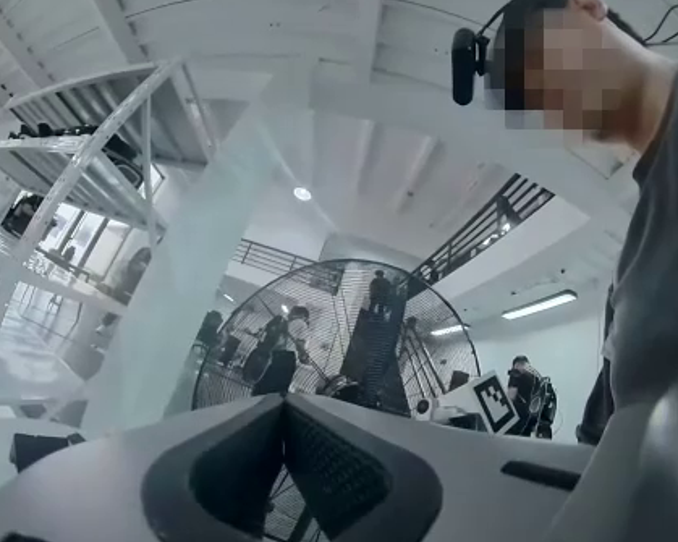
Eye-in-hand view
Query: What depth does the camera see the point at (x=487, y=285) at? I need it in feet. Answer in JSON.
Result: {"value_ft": 9.5}
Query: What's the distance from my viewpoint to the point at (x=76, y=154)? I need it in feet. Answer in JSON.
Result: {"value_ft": 1.3}
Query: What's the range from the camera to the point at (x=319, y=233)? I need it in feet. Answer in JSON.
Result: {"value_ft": 19.2}
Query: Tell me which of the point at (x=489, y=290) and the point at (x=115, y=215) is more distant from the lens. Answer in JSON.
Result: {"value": "point at (x=489, y=290)"}
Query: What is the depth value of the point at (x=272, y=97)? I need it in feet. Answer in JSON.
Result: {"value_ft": 3.8}
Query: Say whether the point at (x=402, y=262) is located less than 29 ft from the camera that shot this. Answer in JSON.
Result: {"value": true}
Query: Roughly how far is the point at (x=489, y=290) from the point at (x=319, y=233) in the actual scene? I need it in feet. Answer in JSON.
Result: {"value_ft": 12.7}
